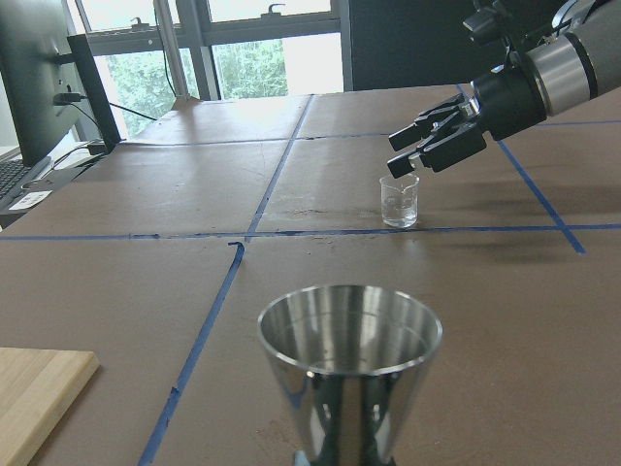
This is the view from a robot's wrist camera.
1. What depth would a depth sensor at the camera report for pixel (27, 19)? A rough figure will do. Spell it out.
Eight hundred sixty-one millimetres.
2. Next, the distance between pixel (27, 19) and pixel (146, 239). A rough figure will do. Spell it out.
Five hundred seventy-four millimetres.
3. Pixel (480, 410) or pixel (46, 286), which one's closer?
Pixel (480, 410).
